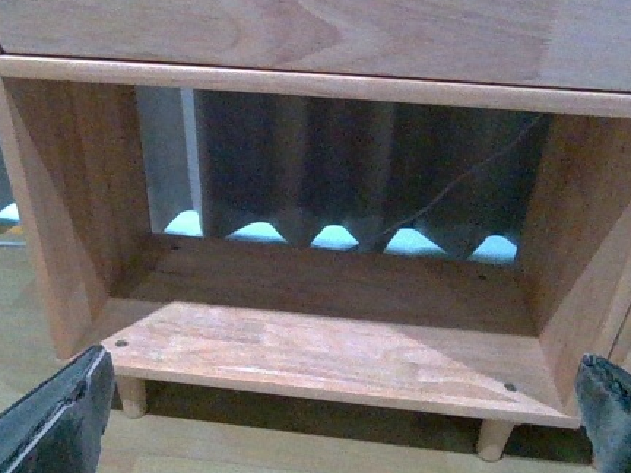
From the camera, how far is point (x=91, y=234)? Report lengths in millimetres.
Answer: 707 mm.
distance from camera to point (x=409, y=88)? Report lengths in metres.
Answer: 0.459 m.
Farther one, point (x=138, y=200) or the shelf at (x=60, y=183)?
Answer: Point (x=138, y=200).
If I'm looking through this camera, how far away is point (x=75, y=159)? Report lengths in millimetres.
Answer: 644 mm.
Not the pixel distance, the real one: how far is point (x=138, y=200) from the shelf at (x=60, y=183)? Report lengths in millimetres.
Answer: 231 mm.
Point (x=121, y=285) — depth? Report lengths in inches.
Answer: 31.7 in.
